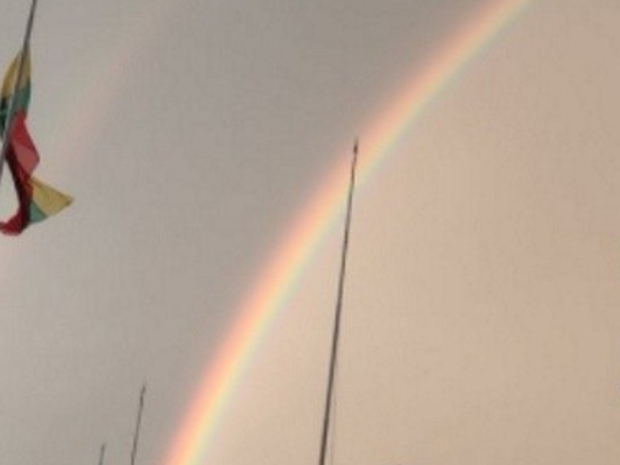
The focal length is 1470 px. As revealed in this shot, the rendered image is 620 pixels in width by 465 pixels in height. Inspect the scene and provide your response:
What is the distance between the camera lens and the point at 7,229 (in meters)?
18.2

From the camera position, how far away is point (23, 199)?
1849 centimetres

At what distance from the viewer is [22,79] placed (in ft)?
58.3

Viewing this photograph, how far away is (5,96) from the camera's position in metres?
18.7

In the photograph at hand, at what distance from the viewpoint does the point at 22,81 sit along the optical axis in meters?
17.8
